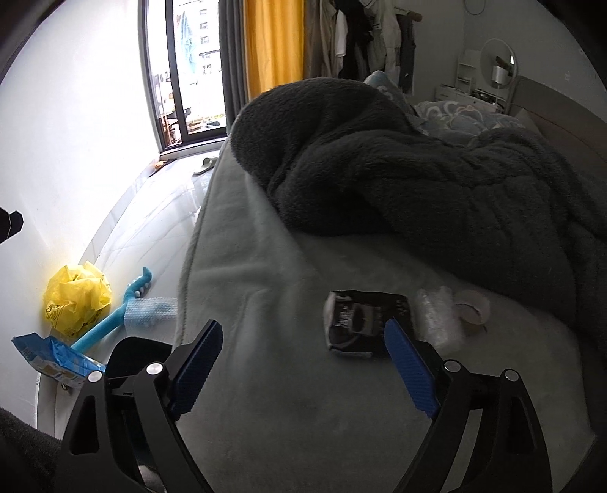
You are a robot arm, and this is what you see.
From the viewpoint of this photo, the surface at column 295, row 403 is 5 inches away.
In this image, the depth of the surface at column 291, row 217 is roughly 10 inches.
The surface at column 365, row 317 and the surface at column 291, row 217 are 5 inches apart.
